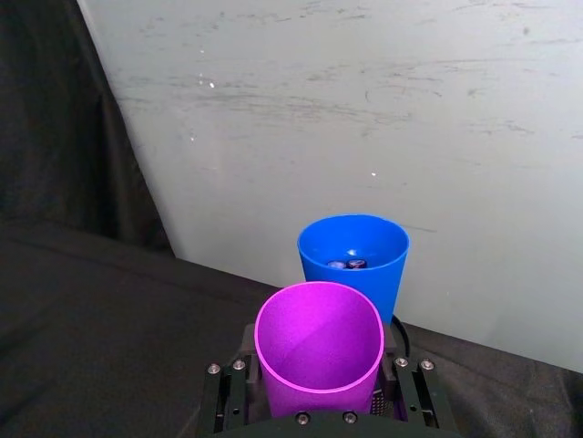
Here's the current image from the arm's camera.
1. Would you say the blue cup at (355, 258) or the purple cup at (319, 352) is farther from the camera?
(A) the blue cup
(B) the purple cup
A
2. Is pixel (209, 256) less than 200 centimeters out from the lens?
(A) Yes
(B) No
A
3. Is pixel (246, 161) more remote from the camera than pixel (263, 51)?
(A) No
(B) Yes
B
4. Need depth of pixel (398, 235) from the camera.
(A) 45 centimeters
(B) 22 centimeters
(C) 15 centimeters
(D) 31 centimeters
B
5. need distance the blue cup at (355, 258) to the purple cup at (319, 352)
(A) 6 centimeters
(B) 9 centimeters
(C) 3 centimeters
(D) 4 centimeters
B
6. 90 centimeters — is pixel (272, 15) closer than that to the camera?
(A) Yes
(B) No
A
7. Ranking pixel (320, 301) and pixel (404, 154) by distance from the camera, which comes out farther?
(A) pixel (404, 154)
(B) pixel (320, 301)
A
